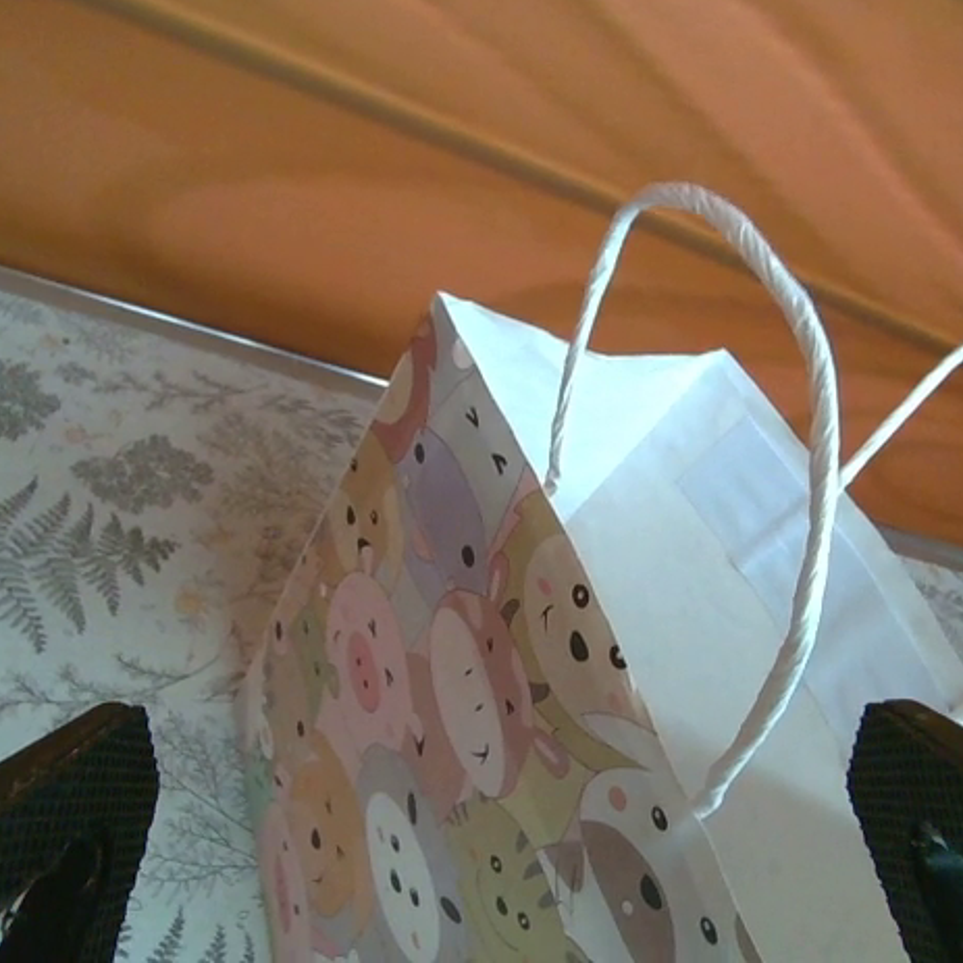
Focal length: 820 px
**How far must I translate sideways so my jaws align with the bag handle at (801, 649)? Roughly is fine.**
4 centimetres right

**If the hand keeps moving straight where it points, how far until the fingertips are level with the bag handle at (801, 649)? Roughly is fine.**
around 2 centimetres

